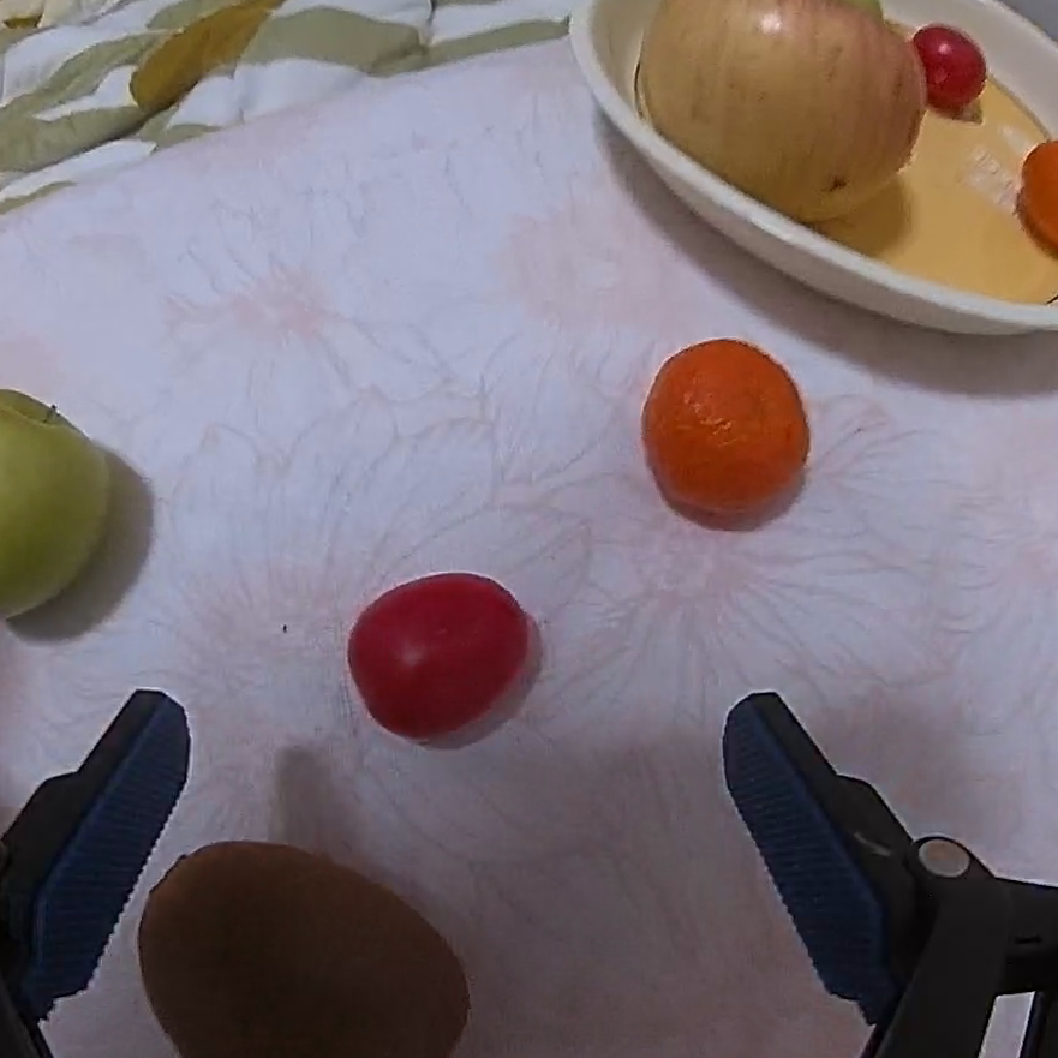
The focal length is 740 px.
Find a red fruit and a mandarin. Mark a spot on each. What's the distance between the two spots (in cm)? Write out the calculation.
Red fruit: pixel (437, 656), depth ~ 13.1 cm
Mandarin: pixel (725, 430), depth ~ 13.4 cm
Difference across the image ~ 6.9 cm
Depth difference = 13.4 - 13.1 = 0.3 cm
Straight-line distance = sqrt(difference across the image**2 + depth difference**2) = sqrt(6.9**2 + 0.3**2) = 6.9 cm
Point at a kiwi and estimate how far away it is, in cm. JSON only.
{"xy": [305, 992], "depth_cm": 9.9}
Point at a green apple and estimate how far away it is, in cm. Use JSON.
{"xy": [5, 502], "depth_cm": 13.7}
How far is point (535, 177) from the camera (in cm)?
20.1
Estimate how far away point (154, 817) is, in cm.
9.5
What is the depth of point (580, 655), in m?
0.148
